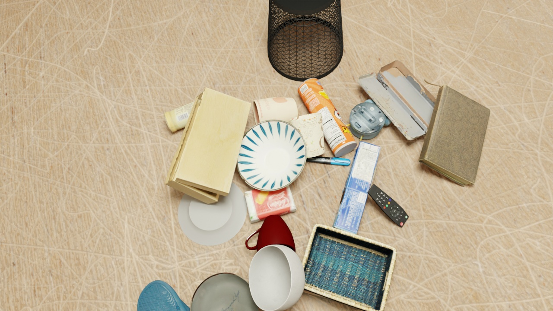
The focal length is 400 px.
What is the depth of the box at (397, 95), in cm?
101.4
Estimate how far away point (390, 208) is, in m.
0.91
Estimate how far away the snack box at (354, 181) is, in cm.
94.4
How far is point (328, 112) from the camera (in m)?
0.99
